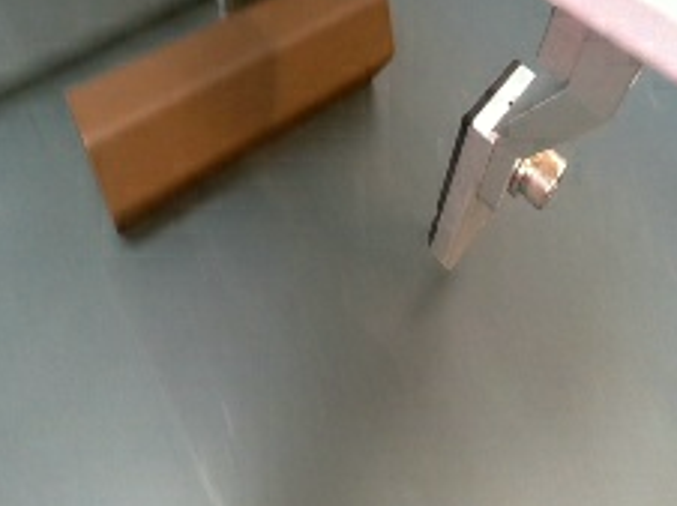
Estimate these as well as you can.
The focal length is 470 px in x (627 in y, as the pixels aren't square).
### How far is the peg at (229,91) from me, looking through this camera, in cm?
about 13.7 cm

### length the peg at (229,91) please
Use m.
about 0.099 m

